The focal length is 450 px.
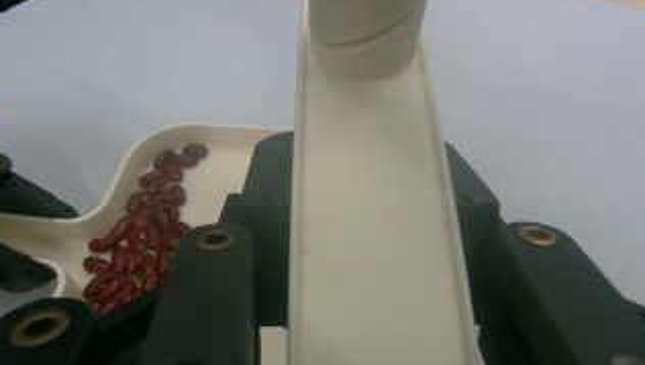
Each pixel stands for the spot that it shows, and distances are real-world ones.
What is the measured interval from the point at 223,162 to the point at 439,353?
0.715 ft

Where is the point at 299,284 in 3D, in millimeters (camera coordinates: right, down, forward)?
(-4, 16, 71)

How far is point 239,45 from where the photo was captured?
34.5cm

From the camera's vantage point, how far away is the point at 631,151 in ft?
0.826

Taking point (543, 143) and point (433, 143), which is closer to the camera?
point (433, 143)

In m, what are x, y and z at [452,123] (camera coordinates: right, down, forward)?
(0.080, -0.037, 0.275)

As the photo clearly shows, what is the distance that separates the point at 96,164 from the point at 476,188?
25.2 centimetres

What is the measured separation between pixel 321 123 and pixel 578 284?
0.051 m

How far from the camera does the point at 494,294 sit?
7.7 cm

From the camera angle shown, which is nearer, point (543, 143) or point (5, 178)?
point (5, 178)

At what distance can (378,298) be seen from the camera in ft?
0.228

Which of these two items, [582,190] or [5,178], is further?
[582,190]

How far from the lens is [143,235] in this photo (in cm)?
22.8

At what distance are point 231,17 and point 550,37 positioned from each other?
0.253m

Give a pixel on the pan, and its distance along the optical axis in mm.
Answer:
(141, 155), 252 mm

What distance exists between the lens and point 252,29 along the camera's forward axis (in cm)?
36.0

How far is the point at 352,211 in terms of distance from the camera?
0.255ft

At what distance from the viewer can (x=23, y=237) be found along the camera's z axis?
22.4 centimetres
